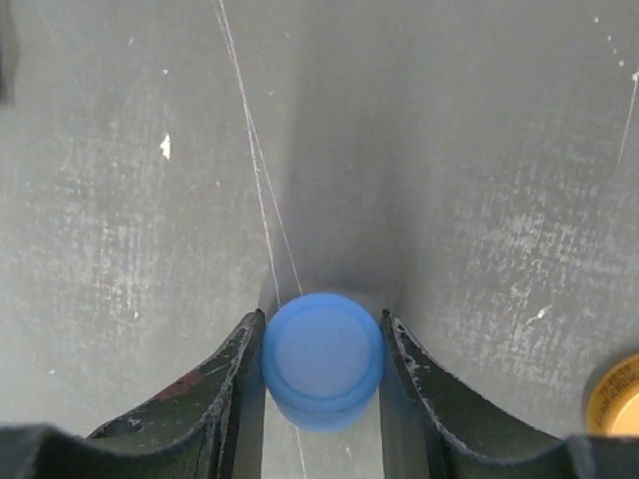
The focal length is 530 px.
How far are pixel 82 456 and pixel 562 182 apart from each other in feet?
0.432

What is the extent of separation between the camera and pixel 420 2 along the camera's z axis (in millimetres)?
130

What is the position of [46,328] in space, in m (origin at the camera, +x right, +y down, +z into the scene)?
(-0.086, 0.028, 0.167)

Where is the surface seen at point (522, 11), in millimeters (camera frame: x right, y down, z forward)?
(50, -56, 127)

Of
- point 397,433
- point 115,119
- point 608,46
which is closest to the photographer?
point 397,433

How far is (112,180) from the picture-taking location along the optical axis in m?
0.152

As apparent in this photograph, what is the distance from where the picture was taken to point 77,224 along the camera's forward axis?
0.157 m

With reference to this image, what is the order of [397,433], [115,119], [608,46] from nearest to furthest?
[397,433] → [608,46] → [115,119]

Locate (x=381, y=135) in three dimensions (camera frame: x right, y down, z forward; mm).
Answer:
(16, -27, 139)

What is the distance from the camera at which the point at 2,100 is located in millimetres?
151

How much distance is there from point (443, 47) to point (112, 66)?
88mm

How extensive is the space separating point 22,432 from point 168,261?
12.4 centimetres

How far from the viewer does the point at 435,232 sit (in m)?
0.143

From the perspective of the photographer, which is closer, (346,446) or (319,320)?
(319,320)

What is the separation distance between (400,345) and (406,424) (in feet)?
0.141

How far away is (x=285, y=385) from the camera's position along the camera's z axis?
93 mm

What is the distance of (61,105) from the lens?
5.87 inches

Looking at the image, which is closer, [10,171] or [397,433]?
[397,433]

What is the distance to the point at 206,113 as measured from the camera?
144 millimetres

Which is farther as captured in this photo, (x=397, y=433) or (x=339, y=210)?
(x=339, y=210)

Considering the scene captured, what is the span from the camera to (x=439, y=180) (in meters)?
0.139

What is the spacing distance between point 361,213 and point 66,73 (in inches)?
3.50

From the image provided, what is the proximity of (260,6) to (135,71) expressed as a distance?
1.50 inches
